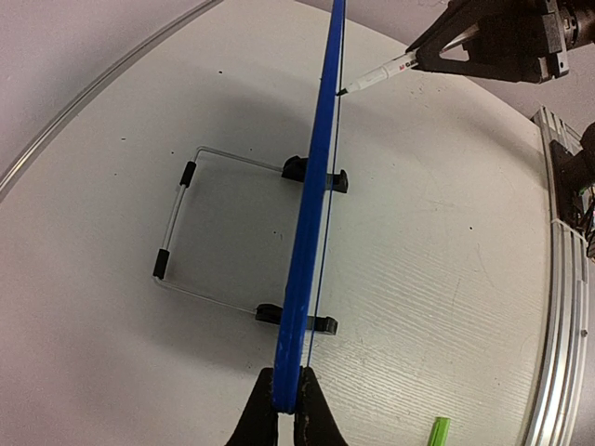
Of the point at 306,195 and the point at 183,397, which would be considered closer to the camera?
the point at 306,195

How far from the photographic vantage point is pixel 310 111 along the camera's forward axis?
1.345 feet

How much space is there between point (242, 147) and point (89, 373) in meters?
0.30

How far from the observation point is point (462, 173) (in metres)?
0.40

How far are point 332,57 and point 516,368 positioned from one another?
0.39 m

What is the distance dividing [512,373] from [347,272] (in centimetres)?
24.8

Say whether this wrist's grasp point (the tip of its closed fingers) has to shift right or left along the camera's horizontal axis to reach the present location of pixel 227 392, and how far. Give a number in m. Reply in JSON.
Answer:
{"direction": "left", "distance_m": 0.055}

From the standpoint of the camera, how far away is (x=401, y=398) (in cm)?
26.1

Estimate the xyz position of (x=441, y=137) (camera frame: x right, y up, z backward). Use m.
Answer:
(0.229, 0.119, -0.430)

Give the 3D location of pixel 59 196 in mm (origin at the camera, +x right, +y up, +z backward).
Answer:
(-270, 24, -304)

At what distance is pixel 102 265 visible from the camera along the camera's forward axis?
0.28 meters

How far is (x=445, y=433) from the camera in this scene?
24.2 cm

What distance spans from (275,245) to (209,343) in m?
0.12

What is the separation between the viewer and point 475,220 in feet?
1.22

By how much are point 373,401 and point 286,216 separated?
0.680 ft

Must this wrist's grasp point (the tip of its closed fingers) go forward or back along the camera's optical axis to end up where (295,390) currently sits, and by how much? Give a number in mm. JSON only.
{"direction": "back", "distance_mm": 27}

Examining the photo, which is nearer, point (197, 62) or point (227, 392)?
point (227, 392)

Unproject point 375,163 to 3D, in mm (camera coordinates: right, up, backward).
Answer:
(107, 67, -384)

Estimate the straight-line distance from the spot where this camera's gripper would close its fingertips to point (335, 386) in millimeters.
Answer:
201

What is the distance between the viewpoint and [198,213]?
0.32 metres

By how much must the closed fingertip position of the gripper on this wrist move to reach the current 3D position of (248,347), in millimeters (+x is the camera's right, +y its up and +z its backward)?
(-37, -65, -174)

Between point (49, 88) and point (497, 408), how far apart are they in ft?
2.32

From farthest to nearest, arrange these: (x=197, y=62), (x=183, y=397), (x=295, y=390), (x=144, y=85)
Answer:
(x=197, y=62), (x=144, y=85), (x=183, y=397), (x=295, y=390)

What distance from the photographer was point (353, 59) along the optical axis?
1.595 feet

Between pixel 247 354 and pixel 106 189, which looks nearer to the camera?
pixel 247 354

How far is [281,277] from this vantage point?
303mm

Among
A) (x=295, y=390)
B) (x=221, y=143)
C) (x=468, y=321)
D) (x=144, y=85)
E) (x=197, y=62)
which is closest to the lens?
(x=295, y=390)
